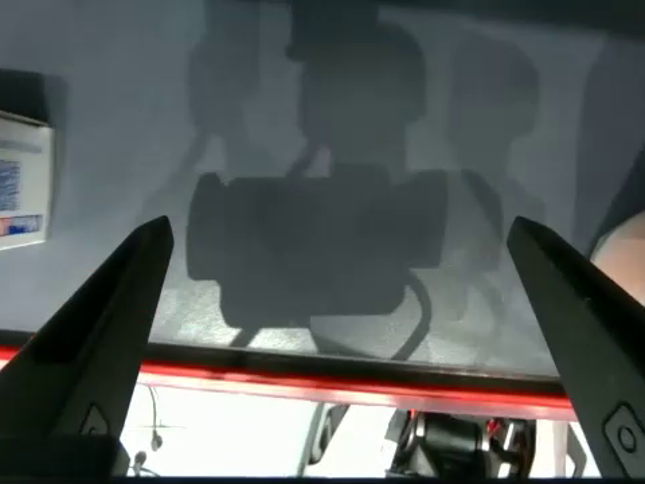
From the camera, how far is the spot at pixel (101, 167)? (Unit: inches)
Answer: 6 in or so.
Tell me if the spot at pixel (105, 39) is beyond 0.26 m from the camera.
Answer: no
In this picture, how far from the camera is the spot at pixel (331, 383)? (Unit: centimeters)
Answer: Looks like 16 cm.
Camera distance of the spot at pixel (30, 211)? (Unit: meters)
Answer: About 0.14 m from the camera.
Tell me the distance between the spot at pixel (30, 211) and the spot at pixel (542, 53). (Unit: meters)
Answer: About 0.19 m, straight-line.
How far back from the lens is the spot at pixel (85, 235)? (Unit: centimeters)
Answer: I'd estimate 16 cm.
